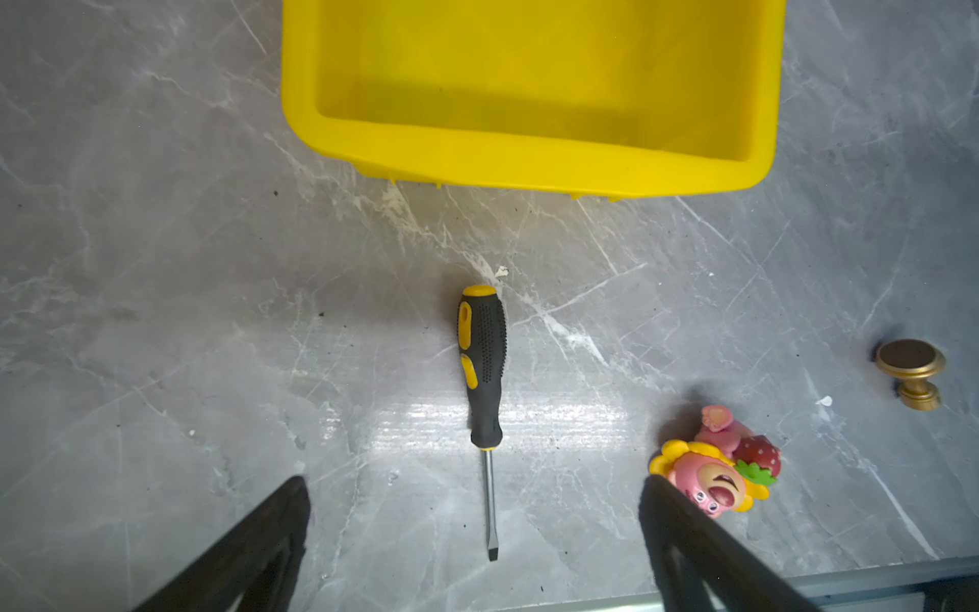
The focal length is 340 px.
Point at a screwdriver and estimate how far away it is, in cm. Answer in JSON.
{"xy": [481, 307], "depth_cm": 17.2}
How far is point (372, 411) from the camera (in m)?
0.19
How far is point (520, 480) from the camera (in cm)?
21.0
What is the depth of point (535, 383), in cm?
20.7
